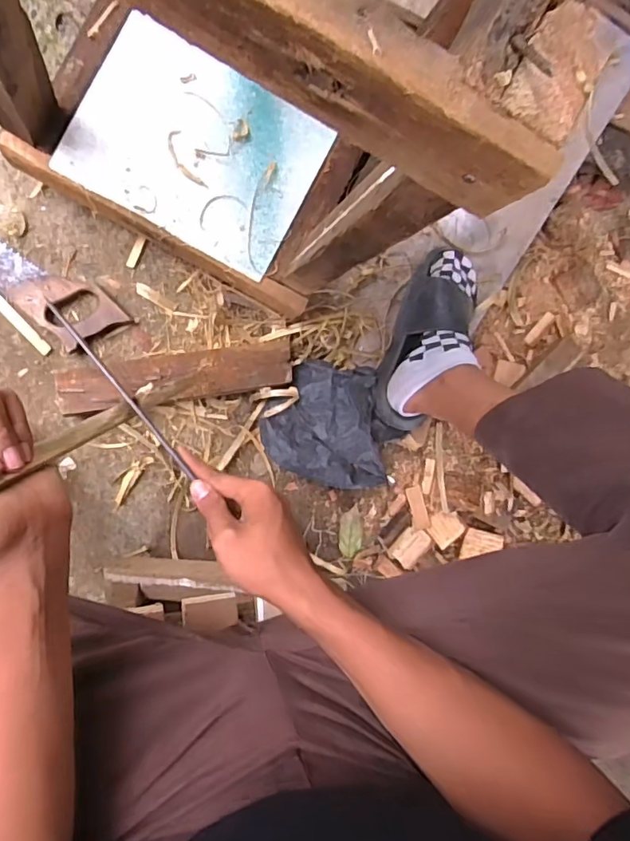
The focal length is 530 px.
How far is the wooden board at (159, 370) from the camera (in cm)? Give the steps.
Endpoints: (56, 393), (289, 362)
Real span ≈ 32.3 cm
Apparent span = √((289 - 56)² + (393 - 362)²) = 235 px
Depth = focal length · real span / apparent span = 530 · 32.3 / 235 = 72.8 cm
